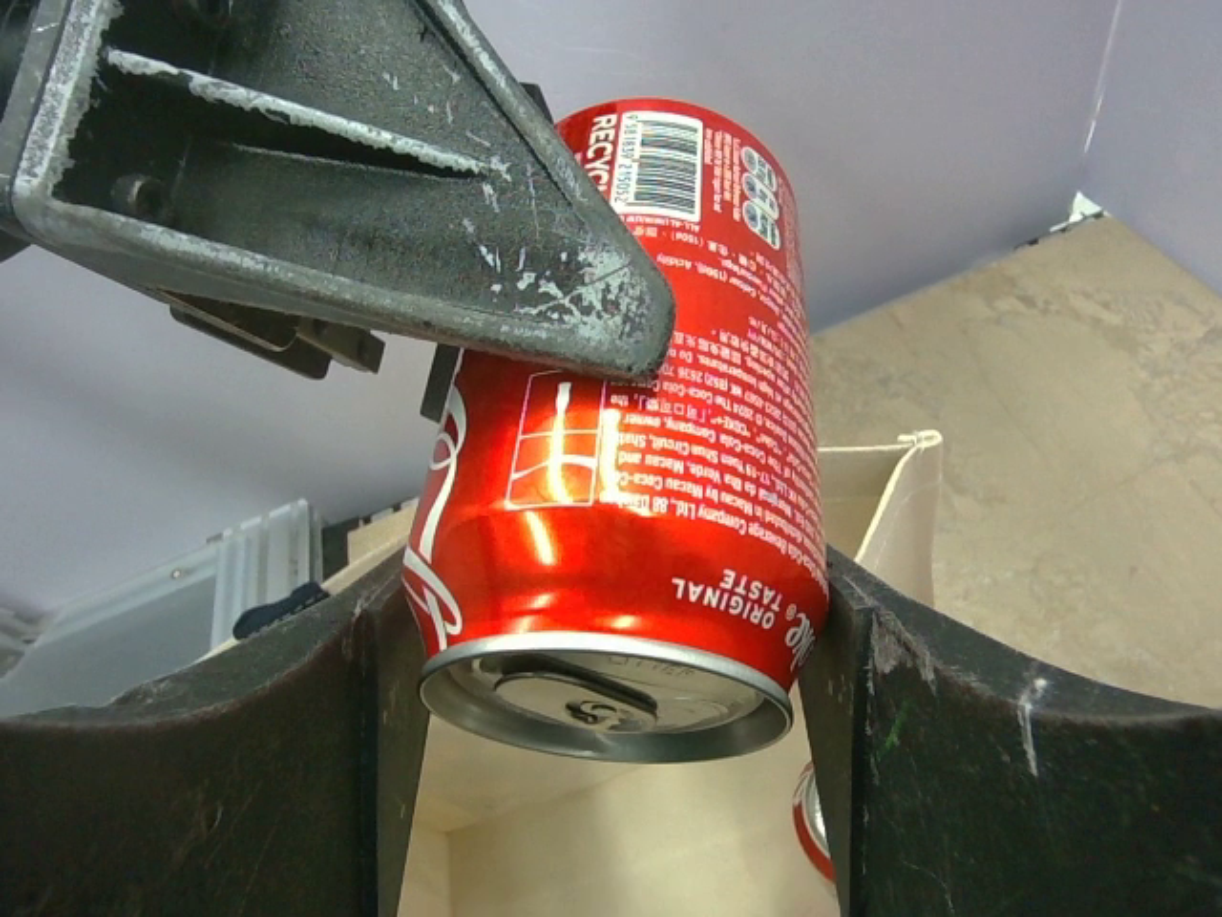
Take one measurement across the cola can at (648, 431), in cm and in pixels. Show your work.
True size: about 6.0 cm
Edges: (433, 446), (812, 420)
Size in the image = sqrt((812 - 433)^2 + (446 - 420)^2) = 380 px
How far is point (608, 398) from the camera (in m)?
0.101
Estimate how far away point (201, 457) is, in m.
0.615
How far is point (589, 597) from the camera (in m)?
0.093
